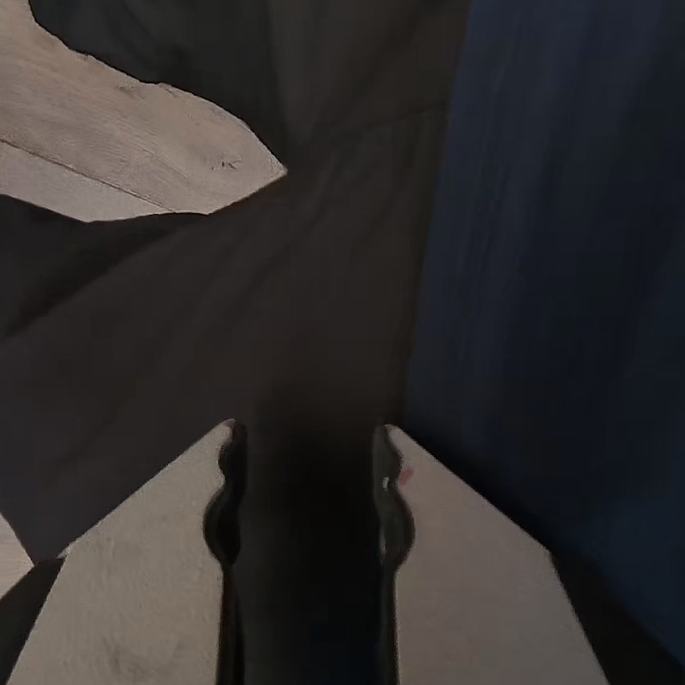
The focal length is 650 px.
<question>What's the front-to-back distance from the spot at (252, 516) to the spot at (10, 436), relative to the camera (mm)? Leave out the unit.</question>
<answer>104</answer>
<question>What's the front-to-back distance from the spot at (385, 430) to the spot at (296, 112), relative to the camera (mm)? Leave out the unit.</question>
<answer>135</answer>
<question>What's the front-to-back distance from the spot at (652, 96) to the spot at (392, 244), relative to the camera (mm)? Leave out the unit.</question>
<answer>48</answer>
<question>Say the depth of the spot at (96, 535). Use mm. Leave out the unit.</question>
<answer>93</answer>
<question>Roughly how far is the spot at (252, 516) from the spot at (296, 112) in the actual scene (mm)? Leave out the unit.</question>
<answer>162</answer>
